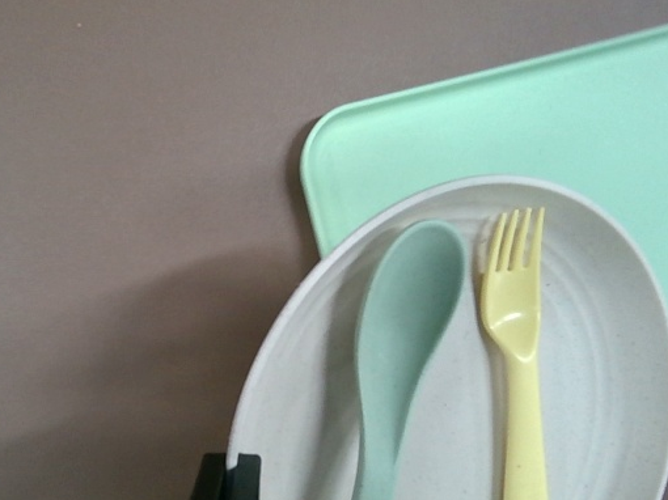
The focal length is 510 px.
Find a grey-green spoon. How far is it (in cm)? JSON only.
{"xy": [410, 300], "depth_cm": 17.5}
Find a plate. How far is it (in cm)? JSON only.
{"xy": [605, 333], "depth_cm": 20.2}
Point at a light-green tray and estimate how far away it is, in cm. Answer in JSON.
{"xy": [582, 119], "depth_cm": 31.8}
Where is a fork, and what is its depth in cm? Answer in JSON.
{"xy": [510, 300], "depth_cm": 18.8}
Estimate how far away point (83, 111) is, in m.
0.248
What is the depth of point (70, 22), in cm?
24.2
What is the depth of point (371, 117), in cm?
28.4
